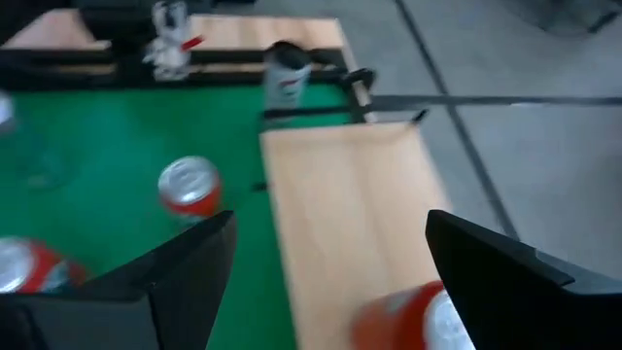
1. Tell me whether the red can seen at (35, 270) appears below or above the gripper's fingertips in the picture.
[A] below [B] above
A
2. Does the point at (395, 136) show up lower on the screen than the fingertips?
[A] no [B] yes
A
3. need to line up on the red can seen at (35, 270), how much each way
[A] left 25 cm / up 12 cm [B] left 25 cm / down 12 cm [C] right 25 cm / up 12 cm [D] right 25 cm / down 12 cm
B
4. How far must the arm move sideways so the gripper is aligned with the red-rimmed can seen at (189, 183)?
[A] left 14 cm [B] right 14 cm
A
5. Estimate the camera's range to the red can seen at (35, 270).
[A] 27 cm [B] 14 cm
A
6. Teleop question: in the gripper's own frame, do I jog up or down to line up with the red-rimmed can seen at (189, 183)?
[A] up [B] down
B
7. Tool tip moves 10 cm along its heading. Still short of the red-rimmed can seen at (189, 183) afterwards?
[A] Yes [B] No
A
